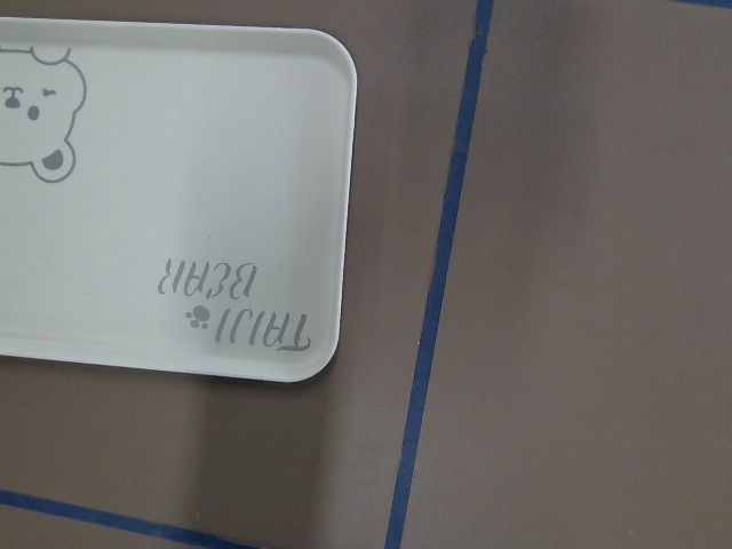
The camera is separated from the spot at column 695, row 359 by 33 centimetres.
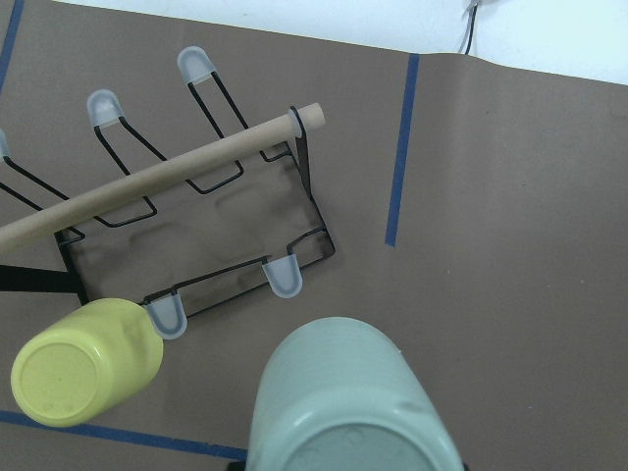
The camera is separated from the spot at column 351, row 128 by 44 centimetres.
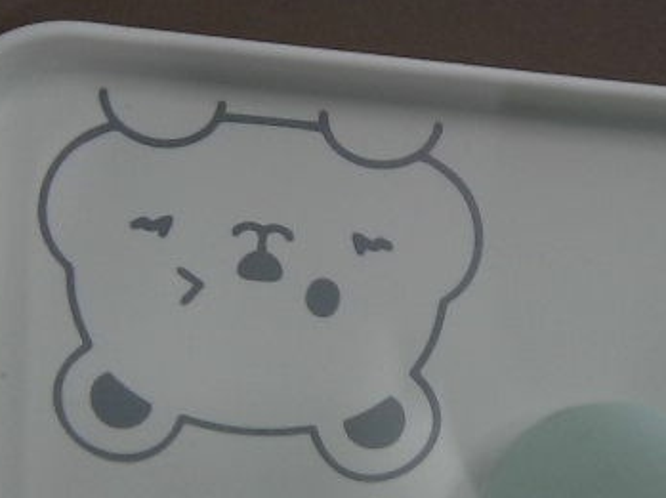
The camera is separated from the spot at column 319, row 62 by 20 centimetres.
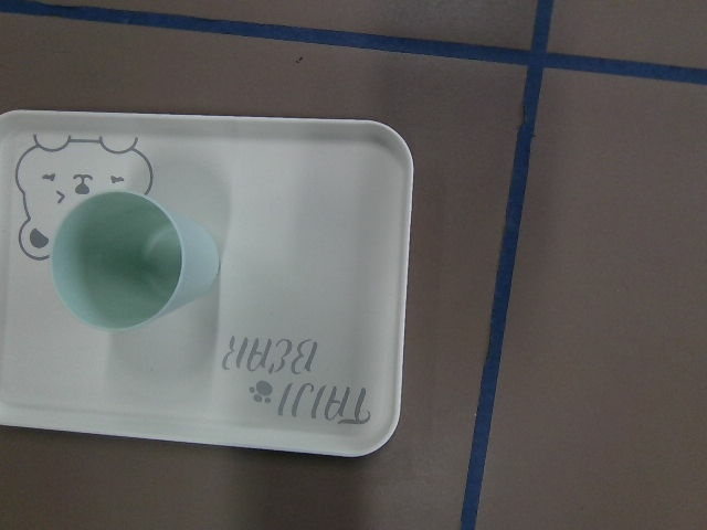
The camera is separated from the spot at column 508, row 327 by 34 centimetres.
